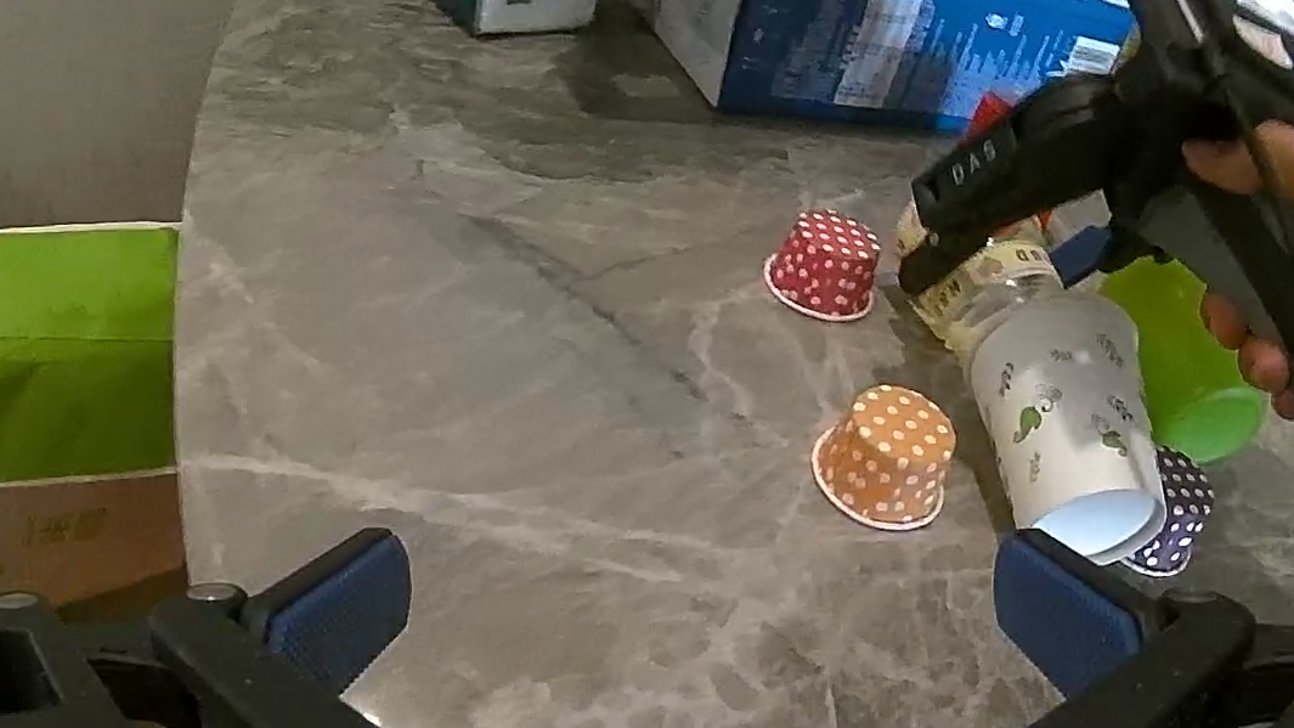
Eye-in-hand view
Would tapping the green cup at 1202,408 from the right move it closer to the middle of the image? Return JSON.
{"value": "yes"}
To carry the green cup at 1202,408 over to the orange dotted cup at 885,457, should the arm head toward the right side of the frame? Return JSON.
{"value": "no"}
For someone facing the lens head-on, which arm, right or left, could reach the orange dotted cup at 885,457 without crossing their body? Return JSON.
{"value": "left"}
